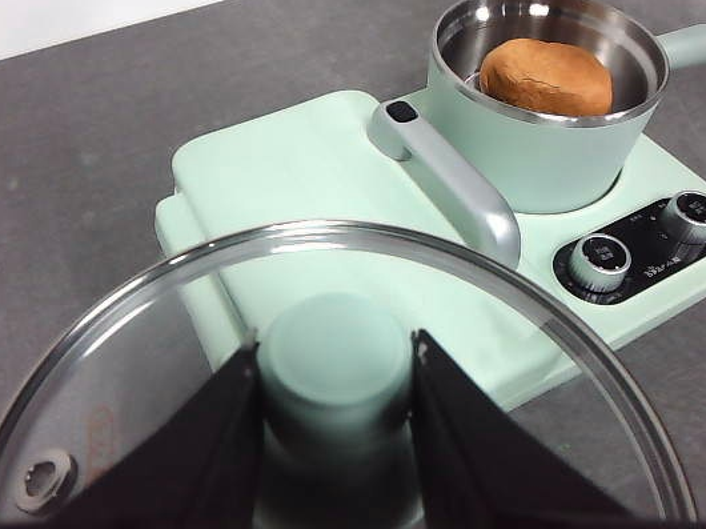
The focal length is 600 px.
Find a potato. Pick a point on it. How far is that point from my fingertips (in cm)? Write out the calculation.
Where the fingertips would meet: pixel (341, 355), depth ≈ 12.3 cm
Potato: pixel (545, 77), depth ≈ 40.6 cm
Forward = object depth − fingertip depth = 40.6 − 12.3 = 28.3 cm
Right of the fingertips ≈ 13.9 cm
Down from the fingertips ≈ -11.8 cm
Distance = √(forward² + right² + down²) = √(28.3² + 13.9² + (-11.8)²) = 33.7 cm
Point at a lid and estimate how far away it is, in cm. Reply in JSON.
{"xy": [153, 408], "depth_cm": 16.8}
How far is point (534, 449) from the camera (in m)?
0.079
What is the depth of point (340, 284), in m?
0.198
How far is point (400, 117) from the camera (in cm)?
39.0
